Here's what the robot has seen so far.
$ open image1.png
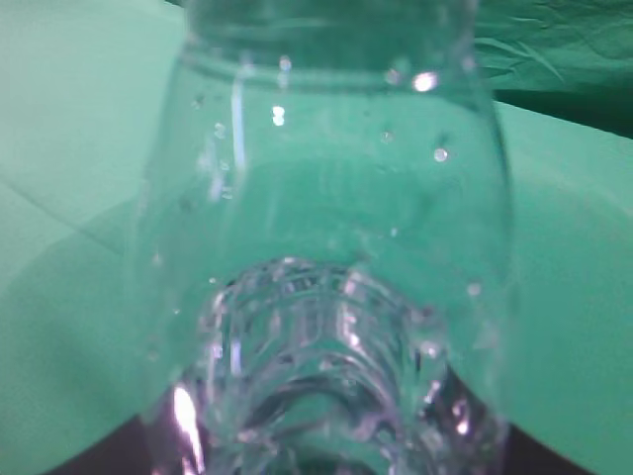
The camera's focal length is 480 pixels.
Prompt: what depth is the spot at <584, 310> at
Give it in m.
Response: 0.236

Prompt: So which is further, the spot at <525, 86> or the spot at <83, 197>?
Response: spot at <525, 86>

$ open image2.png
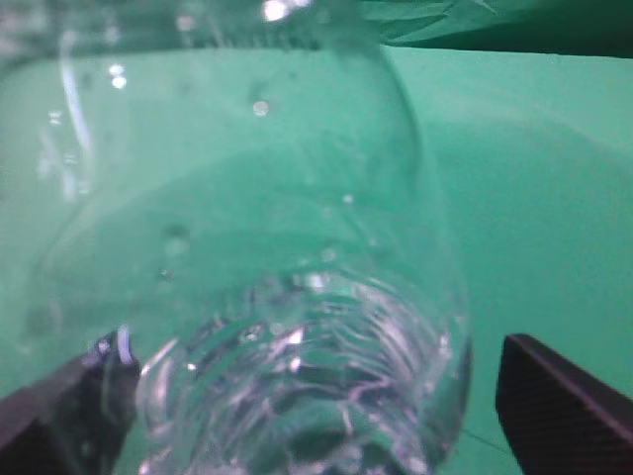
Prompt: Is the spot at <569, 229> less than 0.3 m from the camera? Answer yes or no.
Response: yes

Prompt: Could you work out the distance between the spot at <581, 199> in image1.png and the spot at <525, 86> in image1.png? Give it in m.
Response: 0.180

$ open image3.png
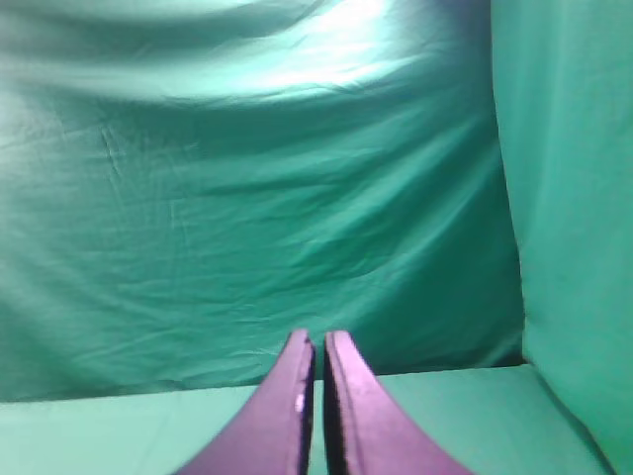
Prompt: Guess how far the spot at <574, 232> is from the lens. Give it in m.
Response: 0.484

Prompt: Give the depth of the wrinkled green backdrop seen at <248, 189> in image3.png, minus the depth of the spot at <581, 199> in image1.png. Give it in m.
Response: 0.394

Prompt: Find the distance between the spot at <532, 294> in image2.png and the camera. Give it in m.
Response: 0.207

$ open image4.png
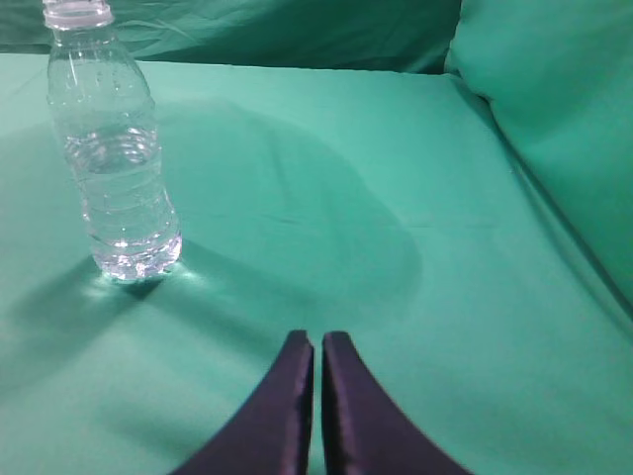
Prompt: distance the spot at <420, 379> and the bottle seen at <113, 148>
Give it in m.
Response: 0.215

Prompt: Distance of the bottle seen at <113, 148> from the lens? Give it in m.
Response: 0.269

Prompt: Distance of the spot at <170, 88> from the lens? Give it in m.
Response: 0.592

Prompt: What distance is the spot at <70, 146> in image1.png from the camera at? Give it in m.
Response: 0.340

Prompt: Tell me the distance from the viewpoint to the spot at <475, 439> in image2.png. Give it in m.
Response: 0.163

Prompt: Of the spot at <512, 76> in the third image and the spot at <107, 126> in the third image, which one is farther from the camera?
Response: spot at <107, 126> in the third image

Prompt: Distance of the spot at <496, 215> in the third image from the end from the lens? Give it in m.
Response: 0.250

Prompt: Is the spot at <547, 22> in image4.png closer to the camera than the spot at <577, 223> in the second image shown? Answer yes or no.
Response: no

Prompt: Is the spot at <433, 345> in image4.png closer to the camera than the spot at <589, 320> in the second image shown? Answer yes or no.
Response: no

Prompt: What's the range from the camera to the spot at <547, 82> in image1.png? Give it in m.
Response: 0.445

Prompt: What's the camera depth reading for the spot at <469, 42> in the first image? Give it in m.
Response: 0.471

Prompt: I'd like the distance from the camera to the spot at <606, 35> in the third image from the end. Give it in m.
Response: 0.402

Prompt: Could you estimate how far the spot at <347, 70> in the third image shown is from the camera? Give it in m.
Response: 0.643

